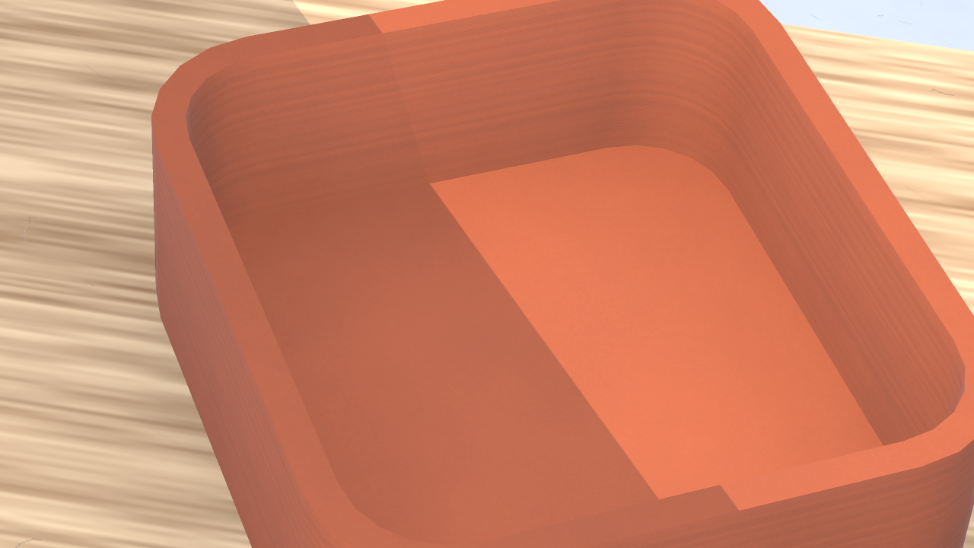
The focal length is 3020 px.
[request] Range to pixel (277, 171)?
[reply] around 595 millimeters
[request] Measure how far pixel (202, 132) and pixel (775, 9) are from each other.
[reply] around 1208 millimeters
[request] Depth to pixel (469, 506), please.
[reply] around 550 millimeters
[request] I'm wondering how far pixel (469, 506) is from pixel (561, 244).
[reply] around 73 millimeters
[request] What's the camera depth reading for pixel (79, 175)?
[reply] around 613 millimeters
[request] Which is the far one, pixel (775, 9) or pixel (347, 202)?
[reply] pixel (775, 9)
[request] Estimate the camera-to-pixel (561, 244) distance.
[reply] around 602 millimeters
